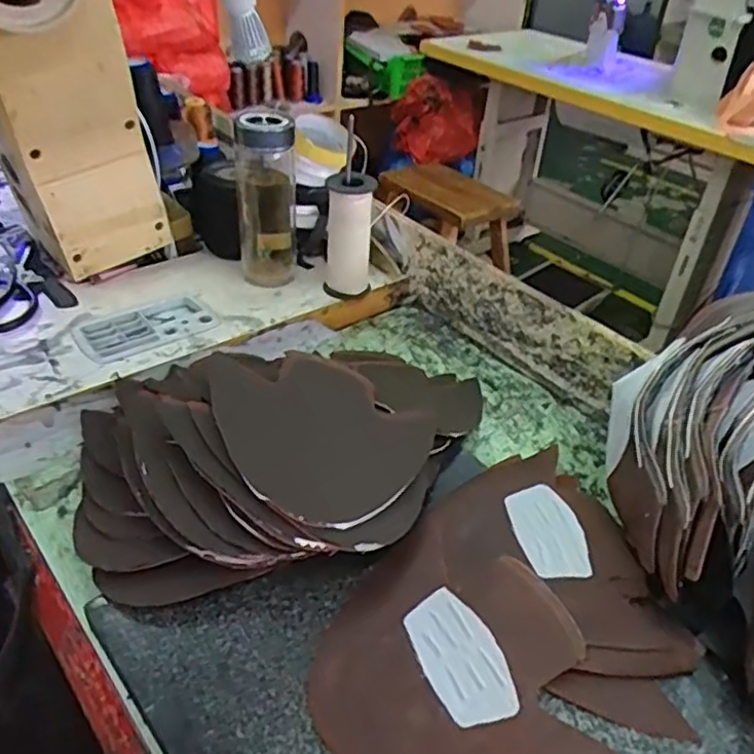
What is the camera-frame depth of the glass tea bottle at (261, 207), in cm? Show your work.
Edge pixels: (263, 106), (265, 287)
Actual span parallel to the image plane ≈ 22.8 cm
Span in pixels = √((265 - 263)² + (287 - 106)²) = 181 px
Focal length ≈ 660 px
Depth = focal length × actual span / span in pixels = 660 × 22.8 / 181 = 83.1 cm
